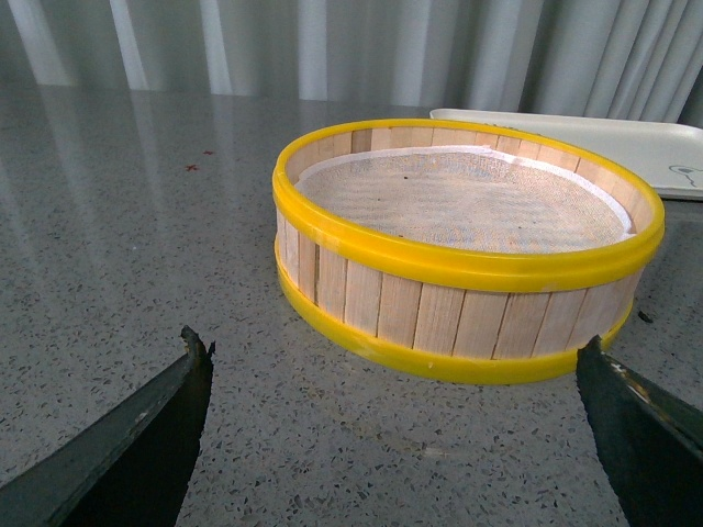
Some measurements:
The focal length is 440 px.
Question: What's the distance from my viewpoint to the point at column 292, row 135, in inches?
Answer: 21.3

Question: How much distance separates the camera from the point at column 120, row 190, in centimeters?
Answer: 36.9

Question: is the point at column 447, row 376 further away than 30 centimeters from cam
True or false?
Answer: False.

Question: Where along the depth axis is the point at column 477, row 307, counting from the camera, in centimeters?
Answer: 18.1

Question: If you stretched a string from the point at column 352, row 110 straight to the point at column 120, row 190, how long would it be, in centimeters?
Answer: 41.7

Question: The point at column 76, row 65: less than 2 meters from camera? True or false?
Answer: True.

